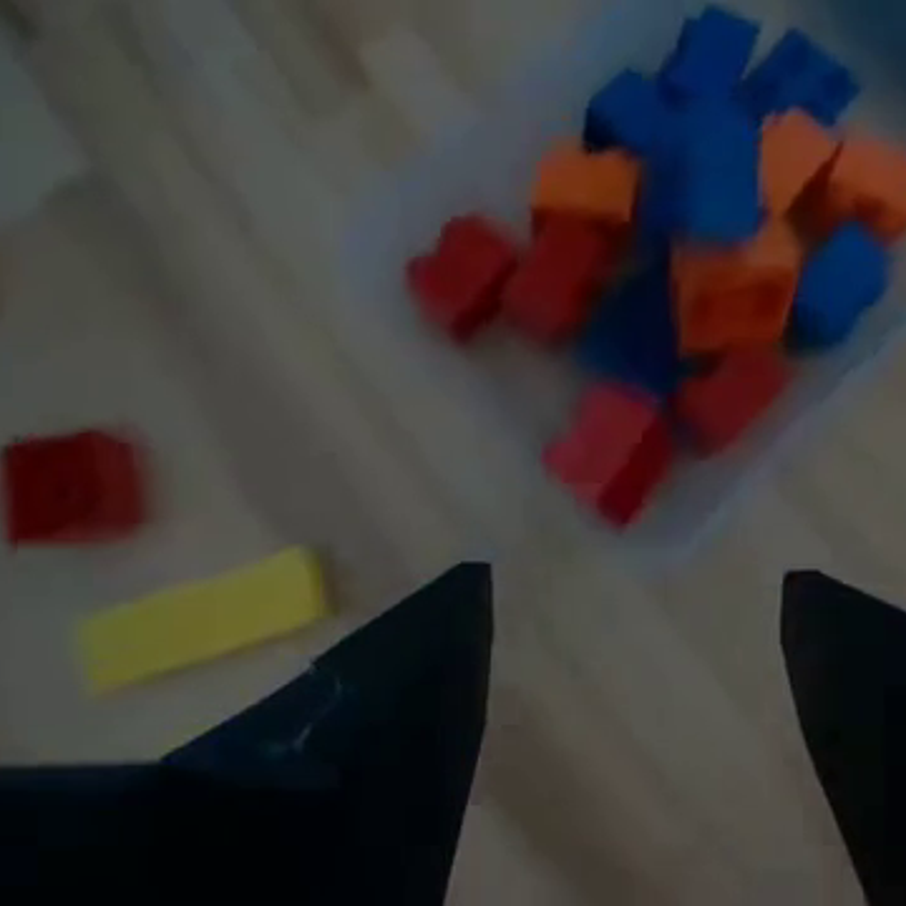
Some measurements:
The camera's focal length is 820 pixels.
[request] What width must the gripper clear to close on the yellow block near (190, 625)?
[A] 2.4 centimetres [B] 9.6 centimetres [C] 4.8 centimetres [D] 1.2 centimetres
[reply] A
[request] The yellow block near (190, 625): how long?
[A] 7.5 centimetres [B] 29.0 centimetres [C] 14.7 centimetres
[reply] A
